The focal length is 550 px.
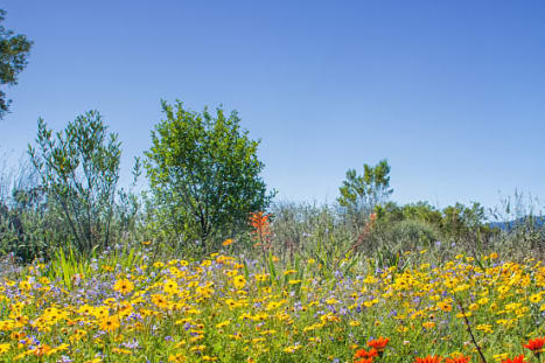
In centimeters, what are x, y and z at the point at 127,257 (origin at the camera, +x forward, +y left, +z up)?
(776, 192, -104)

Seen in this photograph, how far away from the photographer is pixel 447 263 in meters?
6.09

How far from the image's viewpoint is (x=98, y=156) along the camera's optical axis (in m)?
9.82

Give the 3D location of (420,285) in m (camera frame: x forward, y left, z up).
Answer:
(5.11, -1.42, -1.00)

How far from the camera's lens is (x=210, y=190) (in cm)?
1281

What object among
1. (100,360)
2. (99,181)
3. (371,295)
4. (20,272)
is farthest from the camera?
(99,181)

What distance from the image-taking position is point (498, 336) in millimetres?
4197

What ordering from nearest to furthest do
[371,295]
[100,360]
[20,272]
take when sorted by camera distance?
[100,360], [371,295], [20,272]

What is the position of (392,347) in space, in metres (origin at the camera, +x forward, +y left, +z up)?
(3.58, -0.81, -1.11)

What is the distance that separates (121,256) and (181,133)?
5771 millimetres

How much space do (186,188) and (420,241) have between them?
5404mm

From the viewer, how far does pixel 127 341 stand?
3.42 m

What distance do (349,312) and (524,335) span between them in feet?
4.83

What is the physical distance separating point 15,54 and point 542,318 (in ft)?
70.9

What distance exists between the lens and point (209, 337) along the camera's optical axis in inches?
136

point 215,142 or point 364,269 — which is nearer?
point 364,269

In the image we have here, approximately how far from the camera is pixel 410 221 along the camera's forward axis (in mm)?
16440

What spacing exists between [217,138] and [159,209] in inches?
82.6

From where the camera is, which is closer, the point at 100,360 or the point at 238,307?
the point at 100,360

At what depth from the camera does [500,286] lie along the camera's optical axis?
4.75m

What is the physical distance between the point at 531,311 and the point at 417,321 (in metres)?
1.30

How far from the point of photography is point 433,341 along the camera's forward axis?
147 inches

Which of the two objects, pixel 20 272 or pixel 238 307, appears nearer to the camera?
pixel 238 307
